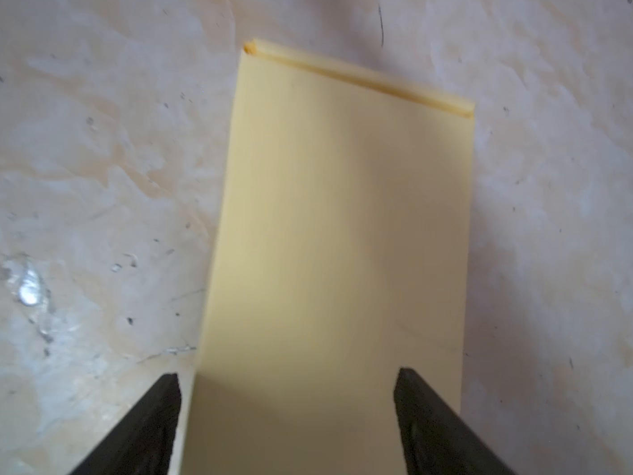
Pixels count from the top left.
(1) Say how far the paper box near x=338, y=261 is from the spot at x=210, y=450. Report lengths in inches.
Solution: Best guess: 2.8 in.
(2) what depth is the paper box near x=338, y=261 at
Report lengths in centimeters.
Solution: It's about 11.3 cm away.
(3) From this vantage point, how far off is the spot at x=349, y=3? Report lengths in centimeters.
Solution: Roughly 16.7 cm.
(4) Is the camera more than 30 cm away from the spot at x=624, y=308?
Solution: no
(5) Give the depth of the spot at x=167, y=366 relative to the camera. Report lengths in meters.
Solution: Maybe 0.129 m.
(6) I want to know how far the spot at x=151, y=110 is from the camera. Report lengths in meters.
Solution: I'd say 0.130 m.
